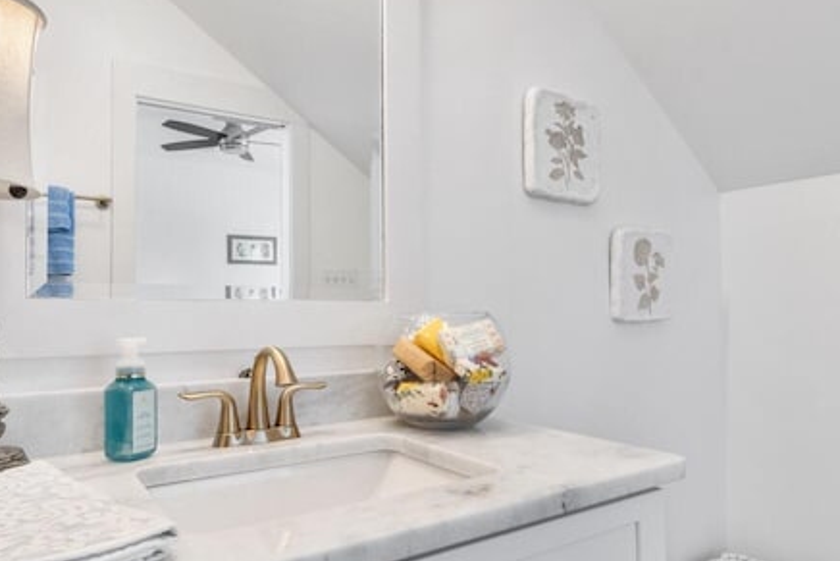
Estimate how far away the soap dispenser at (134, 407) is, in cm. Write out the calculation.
Edges: (131, 337), (130, 462)
Real size ≈ 17.9 cm
Size in pixels = √((131 - 130)² + (462 - 337)²) = 125 px
Focal length ≈ 620 px
Depth = focal length × real size / size in pixels = 620 × 17.9 / 125 = 88.8 cm
